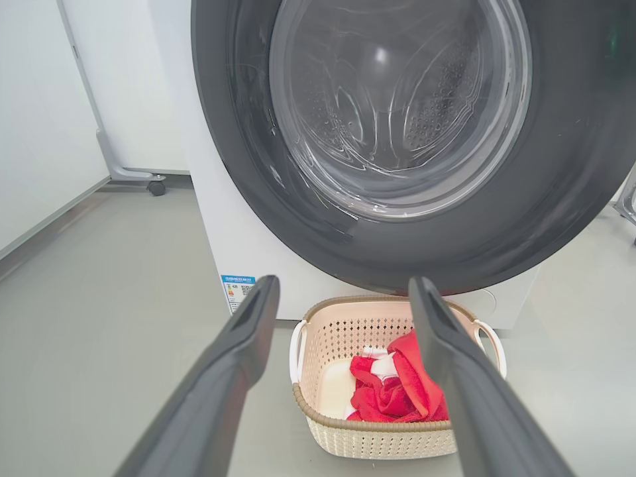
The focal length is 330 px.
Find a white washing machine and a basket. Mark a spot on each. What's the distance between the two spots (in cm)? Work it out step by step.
White washing machine: at (413, 130), depth: about 46.7 cm
Basket: at (348, 323), depth: about 54.9 cm
Difference in the image plane: about 31.5 cm
Depth difference = 54.9 - 46.7 = 8.2 cm
Total distance = sqrt(difference in the image plane^2 + depth difference^2) = sqrt(31.5^2 + 8.2^2) = 32.5 cm
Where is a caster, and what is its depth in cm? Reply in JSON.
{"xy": [154, 187], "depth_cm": 111.8}
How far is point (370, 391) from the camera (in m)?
0.461
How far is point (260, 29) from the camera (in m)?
0.380
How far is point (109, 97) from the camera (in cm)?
92.1
